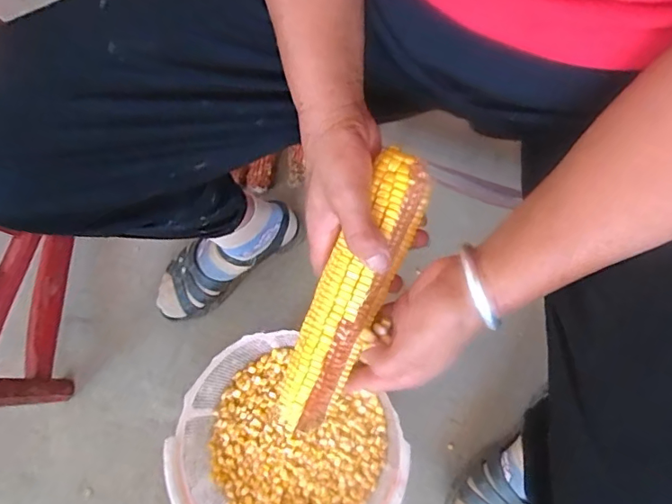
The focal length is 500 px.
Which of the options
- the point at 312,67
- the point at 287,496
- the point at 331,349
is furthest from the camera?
the point at 287,496

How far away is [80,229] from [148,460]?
460 mm

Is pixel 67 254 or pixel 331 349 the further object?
pixel 67 254

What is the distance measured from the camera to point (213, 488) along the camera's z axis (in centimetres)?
66.5

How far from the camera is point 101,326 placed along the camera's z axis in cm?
76.9

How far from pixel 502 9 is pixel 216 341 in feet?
1.988

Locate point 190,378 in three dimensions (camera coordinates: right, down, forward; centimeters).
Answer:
(-21.0, 18.4, 74.9)

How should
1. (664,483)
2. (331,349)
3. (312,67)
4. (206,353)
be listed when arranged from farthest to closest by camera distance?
(206,353) > (331,349) > (312,67) > (664,483)

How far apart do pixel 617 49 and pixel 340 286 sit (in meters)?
0.226

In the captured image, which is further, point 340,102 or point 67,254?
point 67,254

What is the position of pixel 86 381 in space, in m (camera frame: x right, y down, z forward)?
(-0.355, 0.185, 0.750)

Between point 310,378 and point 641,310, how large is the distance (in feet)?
0.721

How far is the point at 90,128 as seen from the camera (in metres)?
0.340

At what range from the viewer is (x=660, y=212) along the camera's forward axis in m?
0.252

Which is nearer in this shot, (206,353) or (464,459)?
(464,459)

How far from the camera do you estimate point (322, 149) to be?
13.07 inches

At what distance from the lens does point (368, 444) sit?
2.168 feet

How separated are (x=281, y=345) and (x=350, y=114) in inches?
16.76

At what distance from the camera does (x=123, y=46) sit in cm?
33.0

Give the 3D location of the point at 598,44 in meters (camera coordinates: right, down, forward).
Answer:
(0.150, -0.118, 0.273)

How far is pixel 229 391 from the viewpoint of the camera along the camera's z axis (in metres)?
0.701

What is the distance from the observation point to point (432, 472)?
690mm

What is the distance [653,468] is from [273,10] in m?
0.346
